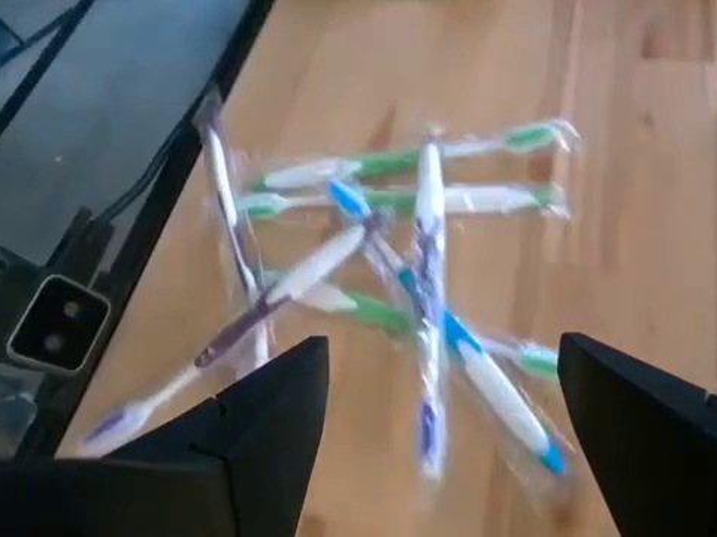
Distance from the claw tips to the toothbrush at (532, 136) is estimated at 21cm.
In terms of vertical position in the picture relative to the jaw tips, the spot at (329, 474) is further down.
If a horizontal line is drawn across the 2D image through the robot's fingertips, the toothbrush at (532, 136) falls above it.
